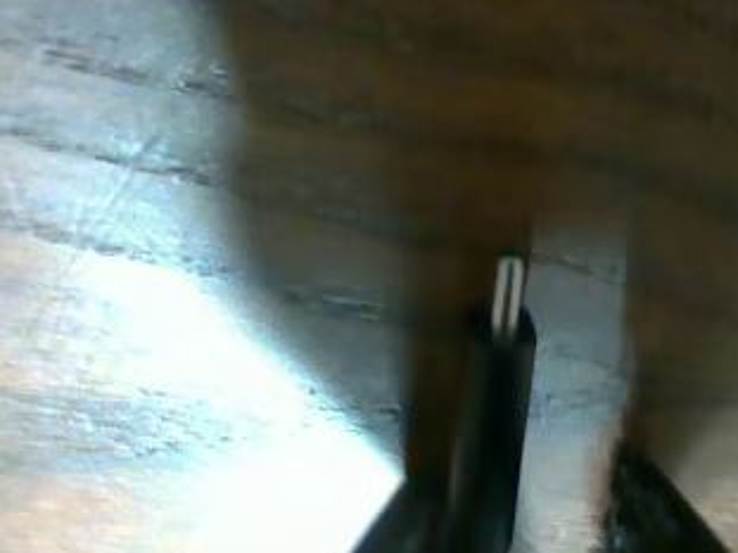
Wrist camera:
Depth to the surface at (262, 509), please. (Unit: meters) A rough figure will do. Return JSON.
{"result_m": 0.10}
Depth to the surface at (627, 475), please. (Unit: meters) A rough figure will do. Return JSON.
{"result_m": 0.09}
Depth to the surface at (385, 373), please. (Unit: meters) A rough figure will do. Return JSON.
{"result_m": 0.09}
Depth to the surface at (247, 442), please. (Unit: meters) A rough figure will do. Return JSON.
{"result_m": 0.09}
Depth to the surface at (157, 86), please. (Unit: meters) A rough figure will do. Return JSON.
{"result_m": 0.07}
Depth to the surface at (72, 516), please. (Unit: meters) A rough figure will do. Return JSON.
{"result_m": 0.10}
